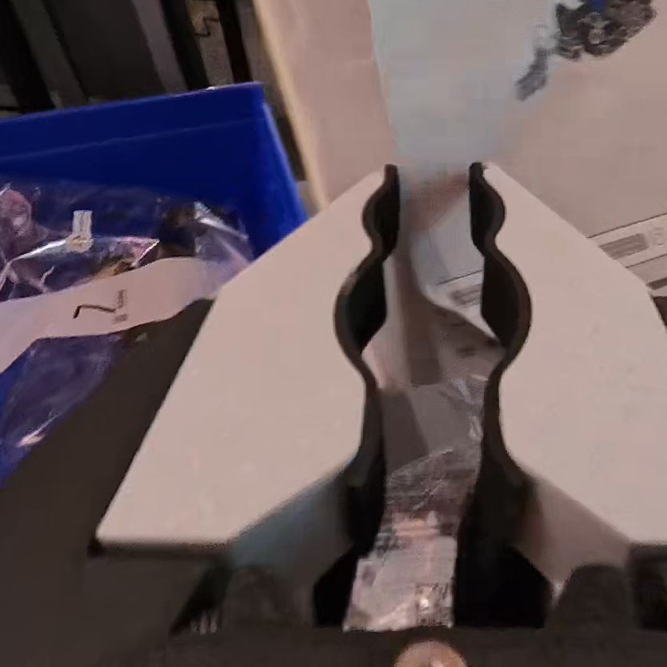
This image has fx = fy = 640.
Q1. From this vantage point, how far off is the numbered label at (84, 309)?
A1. 0.369 m

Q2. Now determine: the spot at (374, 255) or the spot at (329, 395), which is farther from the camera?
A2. the spot at (374, 255)

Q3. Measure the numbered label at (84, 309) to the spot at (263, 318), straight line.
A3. 0.300 m

